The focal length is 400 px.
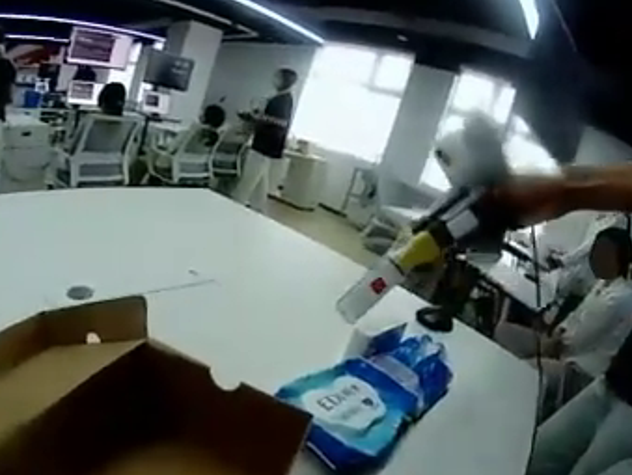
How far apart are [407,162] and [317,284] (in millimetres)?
4090

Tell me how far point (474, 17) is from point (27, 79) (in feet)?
19.647

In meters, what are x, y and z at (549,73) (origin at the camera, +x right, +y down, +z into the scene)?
(0.610, -0.461, 0.841)

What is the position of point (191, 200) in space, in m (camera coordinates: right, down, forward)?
(-0.367, -0.119, 1.128)

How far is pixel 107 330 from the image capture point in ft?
1.036

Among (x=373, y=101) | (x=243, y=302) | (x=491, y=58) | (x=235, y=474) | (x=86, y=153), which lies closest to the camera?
(x=235, y=474)

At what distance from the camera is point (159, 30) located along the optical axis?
212.66 inches

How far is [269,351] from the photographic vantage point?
1.635 ft

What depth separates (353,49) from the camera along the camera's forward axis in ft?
15.749

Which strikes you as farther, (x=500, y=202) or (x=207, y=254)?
(x=207, y=254)

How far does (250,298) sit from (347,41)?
5.078m

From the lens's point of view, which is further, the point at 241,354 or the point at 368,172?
the point at 368,172

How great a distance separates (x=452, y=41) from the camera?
415.0cm

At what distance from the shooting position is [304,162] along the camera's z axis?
475.8 cm

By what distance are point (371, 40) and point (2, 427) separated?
534.9cm

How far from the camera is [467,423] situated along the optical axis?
47.0 cm

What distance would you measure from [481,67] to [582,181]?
4508 mm

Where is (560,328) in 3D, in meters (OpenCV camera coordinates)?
(1.202, 0.379, 1.614)

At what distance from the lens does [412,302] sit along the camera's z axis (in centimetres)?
85.8

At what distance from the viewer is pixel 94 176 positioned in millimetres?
2435

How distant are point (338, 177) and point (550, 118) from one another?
13.428ft

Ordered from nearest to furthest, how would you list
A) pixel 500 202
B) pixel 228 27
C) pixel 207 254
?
pixel 500 202 → pixel 207 254 → pixel 228 27
